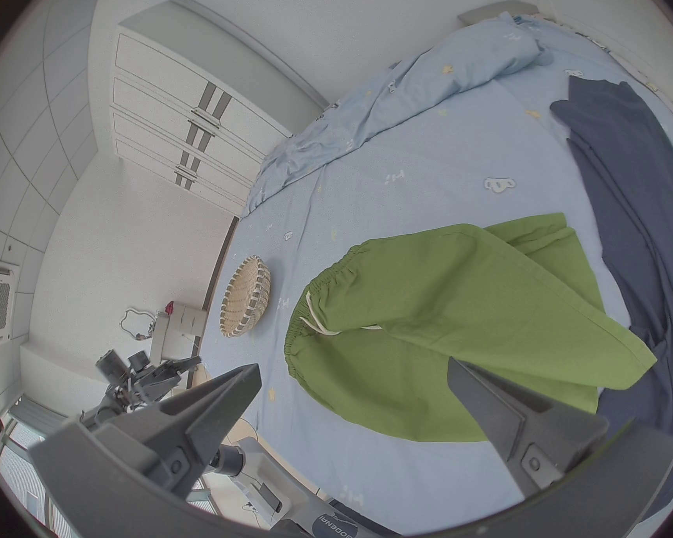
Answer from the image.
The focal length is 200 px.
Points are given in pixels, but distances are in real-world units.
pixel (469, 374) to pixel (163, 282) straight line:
3606 millimetres
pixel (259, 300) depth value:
551 millimetres
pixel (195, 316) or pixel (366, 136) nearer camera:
pixel (366, 136)
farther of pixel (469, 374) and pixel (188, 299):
pixel (188, 299)
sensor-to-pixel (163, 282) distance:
2504 millimetres
